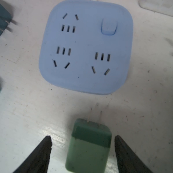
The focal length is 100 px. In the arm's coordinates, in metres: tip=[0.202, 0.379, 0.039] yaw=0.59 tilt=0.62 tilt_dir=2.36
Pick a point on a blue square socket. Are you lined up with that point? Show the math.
Blue square socket: at (85, 47)
Going straight down, the gripper lands at: (82, 139)
Gap right in the image ≈ 0.004 m
Gap up in the image ≈ 0.087 m
Image right, in the arm's axes = (cos(yaw), sin(yaw)) = (cos(0.59), sin(0.59)) = (0.831, 0.556)
Image up, in the arm's axes = (-sin(yaw), cos(yaw)) = (-0.556, 0.831)
Move = gap right × image right + gap up × image up = 0.004 × (0.831, 0.556) + 0.087 × (-0.556, 0.831) = (-0.045, 0.075) m
Goal = tip + move = (0.202, 0.379) + (-0.045, 0.075) = (0.157, 0.454) m
Length of the move = √((-0.045)² + 0.075²) = 0.087 m
Lined up (within 0.02 m)? 0.087 ≥ 0.02, so no
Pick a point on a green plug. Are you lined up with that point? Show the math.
Green plug: at (88, 146)
Going straight down, the gripper lands at: (82, 139)
Gap right in the image ≈ 0.006 m
Gap up in the image ≈ -0.006 m
Image right, in the arm's axes = (cos(yaw), sin(yaw)) = (cos(0.59), sin(0.59)) = (0.831, 0.556)
Image up, in the arm's axes = (-sin(yaw), cos(yaw)) = (-0.556, 0.831)
Move = gap right × image right + gap up × image up = 0.006 × (0.831, 0.556) + (-0.006) × (-0.556, 0.831) = (0.008, -0.002) m
Goal = tip + move = (0.202, 0.379) + (0.008, -0.002) = (0.210, 0.377) m
Length of the move = √(0.008² + (-0.002)²) = 0.008 m
Lined up (within 0.02 m)? 0.008 < 0.02, so yes
